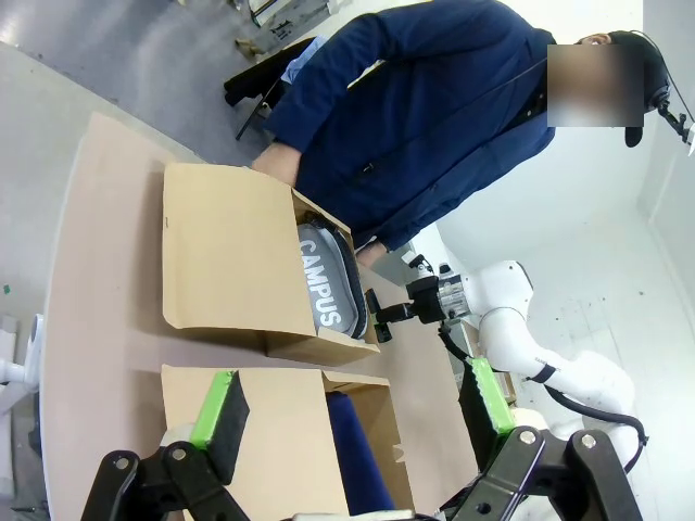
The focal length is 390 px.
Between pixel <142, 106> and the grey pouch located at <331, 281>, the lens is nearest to the grey pouch located at <331, 281>.
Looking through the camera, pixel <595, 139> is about 102.6 inches away.
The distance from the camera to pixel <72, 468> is 9.3 inches.
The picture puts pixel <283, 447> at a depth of 14.6 inches.
